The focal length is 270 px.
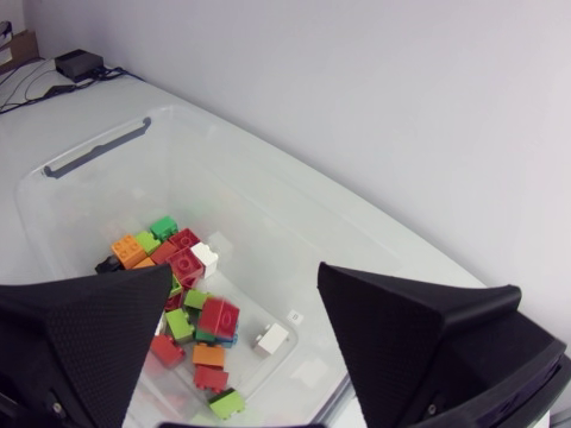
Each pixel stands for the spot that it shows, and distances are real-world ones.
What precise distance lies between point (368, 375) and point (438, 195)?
432mm

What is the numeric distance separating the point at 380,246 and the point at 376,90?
0.30 metres

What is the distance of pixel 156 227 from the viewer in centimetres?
31.4

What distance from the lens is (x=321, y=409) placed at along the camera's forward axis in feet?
0.40

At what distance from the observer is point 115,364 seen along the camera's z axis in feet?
0.19

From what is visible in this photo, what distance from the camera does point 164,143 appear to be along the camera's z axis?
0.26 meters

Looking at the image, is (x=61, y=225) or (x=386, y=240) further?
(x=386, y=240)

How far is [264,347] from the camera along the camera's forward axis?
25.5 centimetres

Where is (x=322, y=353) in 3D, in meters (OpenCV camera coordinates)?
(0.049, 0.167, 0.293)

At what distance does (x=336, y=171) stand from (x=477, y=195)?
27.5cm

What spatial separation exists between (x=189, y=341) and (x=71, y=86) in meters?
0.79

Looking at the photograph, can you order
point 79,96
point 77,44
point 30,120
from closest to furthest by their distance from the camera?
point 30,120 < point 79,96 < point 77,44

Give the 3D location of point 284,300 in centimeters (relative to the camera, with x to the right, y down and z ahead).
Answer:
(0.1, 9.2, 28.1)

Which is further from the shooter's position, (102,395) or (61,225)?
(61,225)

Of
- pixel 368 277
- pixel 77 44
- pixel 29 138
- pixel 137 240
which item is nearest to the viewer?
pixel 368 277

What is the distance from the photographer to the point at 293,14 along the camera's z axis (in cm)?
36.1

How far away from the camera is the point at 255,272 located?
0.945ft

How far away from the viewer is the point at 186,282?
28.4 centimetres

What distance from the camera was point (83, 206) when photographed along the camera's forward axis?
214 millimetres

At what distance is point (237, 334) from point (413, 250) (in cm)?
32.8

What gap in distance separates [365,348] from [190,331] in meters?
0.23

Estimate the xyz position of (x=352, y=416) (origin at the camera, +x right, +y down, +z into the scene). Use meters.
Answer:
(0.089, 0.239, 0.248)
